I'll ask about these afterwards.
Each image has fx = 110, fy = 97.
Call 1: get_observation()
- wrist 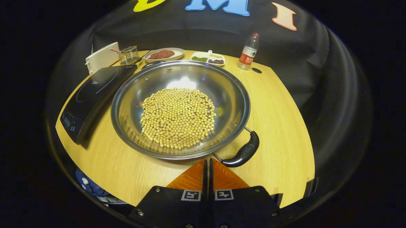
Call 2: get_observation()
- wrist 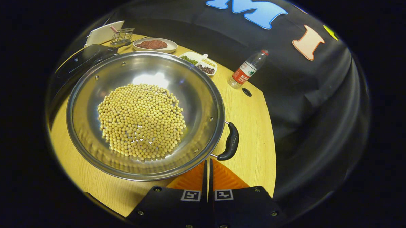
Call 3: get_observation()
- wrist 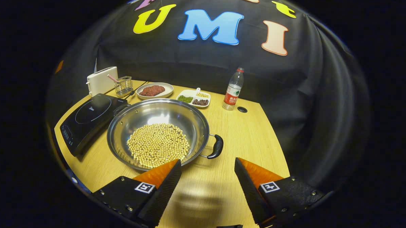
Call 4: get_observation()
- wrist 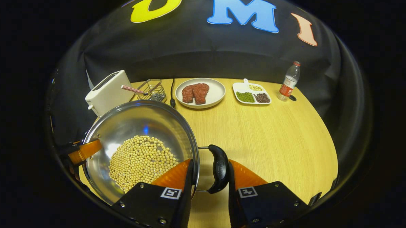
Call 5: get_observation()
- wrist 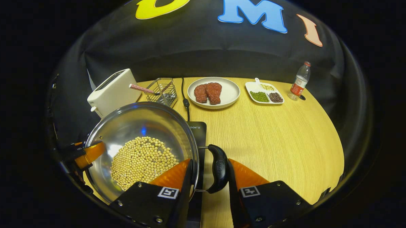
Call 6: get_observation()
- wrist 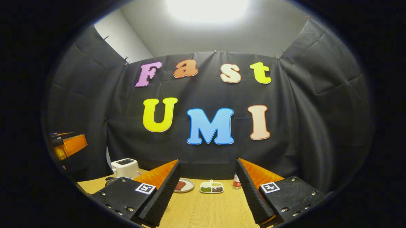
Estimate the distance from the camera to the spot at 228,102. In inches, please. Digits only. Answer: 32.1
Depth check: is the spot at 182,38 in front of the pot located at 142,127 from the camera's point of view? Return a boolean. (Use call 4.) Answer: False
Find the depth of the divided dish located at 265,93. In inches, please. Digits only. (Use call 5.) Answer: 15.6
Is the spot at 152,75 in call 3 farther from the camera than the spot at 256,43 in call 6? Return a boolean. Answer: False
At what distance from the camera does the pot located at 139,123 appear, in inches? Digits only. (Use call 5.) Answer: 8.5
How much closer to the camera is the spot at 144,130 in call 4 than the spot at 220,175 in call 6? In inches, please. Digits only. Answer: 19.2
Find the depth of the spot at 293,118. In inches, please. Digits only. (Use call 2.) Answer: 20.8
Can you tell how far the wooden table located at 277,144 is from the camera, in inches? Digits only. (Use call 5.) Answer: 9.8
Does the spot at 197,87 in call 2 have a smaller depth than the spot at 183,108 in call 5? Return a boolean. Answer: True
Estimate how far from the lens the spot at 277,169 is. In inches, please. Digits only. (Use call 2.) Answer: 16.3
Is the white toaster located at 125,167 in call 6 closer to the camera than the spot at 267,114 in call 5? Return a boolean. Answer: False
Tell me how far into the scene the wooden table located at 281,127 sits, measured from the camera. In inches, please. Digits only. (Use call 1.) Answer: 9.5
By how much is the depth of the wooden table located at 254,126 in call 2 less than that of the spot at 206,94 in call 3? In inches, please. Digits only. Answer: 10.4
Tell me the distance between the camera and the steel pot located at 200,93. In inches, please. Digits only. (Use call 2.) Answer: 8.3
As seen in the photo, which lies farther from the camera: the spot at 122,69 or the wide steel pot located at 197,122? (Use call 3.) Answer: spot at 122,69
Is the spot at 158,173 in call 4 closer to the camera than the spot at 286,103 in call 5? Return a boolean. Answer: True
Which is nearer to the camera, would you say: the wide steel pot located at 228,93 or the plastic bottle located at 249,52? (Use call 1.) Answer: wide steel pot
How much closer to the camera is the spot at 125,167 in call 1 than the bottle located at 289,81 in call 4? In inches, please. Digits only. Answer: 7.1
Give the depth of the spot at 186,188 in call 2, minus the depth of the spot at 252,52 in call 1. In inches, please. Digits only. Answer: -11.0
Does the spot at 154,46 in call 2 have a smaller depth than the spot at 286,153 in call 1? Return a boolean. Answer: False
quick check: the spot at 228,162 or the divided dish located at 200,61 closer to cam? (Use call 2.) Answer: spot at 228,162
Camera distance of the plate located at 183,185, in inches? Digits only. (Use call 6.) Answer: 22.8
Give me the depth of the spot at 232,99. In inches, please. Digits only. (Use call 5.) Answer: 15.3
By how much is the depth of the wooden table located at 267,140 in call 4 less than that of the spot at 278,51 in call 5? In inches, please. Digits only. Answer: 2.9
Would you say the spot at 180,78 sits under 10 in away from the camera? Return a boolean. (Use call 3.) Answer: False
